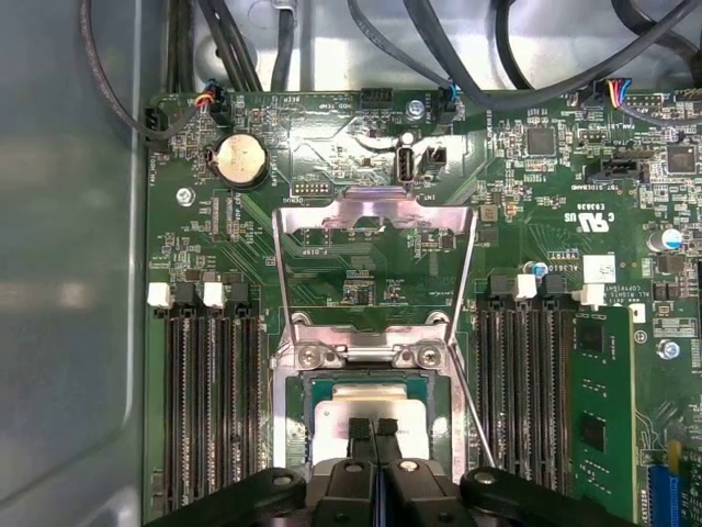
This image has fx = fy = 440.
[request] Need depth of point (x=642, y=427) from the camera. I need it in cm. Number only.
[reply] 17
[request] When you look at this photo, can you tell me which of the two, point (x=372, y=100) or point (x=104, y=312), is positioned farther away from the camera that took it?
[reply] point (x=372, y=100)
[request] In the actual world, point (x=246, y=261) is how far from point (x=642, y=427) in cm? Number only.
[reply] 17
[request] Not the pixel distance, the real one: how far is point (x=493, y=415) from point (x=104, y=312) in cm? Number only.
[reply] 15
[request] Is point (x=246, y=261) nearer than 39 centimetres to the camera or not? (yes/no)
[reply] Yes.
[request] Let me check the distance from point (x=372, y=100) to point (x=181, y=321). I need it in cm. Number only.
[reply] 12
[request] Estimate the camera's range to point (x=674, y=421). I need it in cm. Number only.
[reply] 17
